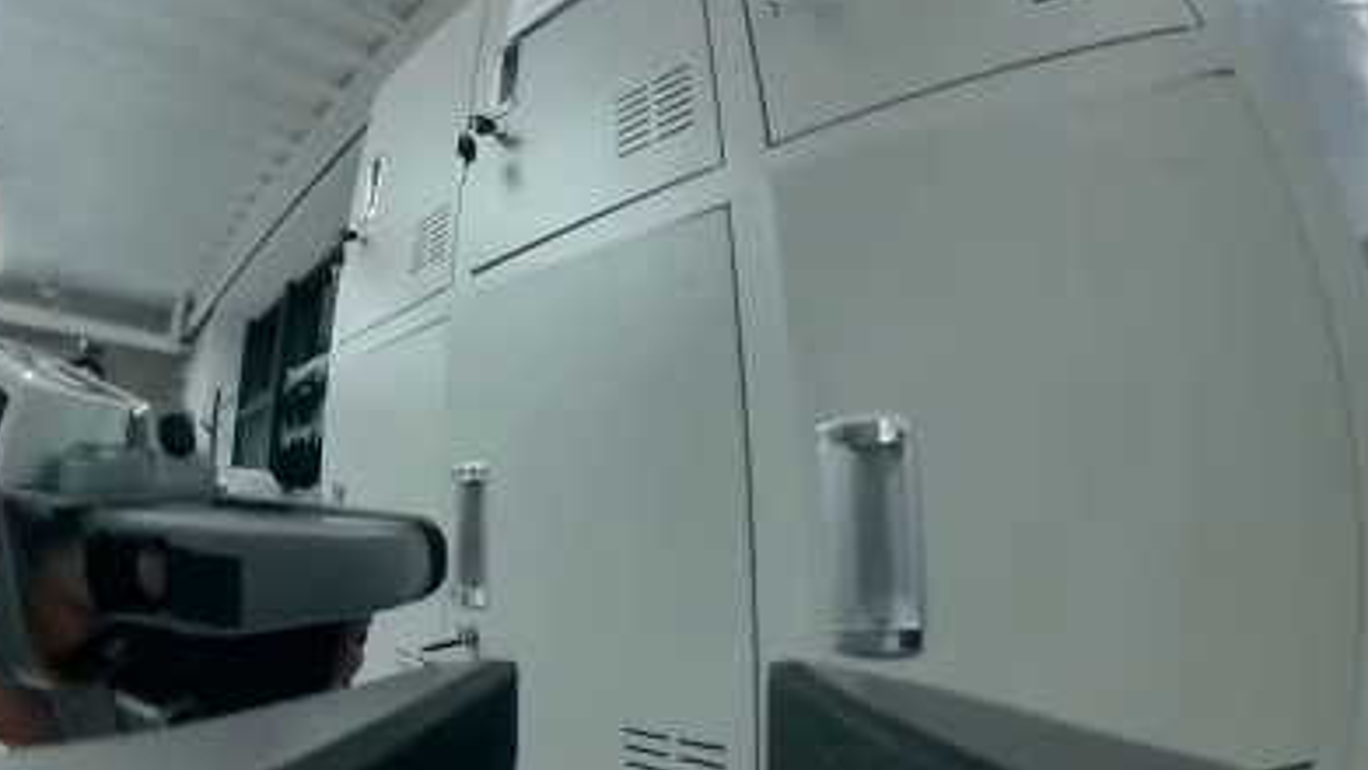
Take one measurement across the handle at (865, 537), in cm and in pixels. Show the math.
Actual size ≈ 4.2 cm
Edge pixels: (826, 540), (917, 534)
Size in pixels = sqrt((917 - 826)^2 + (540 - 534)^2) = 91 px
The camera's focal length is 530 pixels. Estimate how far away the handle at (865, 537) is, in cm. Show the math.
Depth = focal length * actual size / size in pixels = 530 * 4.2 / 91 = 24.5 cm
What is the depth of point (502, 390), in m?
0.406
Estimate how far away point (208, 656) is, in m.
0.144
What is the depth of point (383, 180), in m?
0.640
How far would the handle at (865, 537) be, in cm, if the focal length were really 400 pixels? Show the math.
Depth = focal length * actual size / size in pixels = 400 * 4.2 / 91 = 18.5 cm
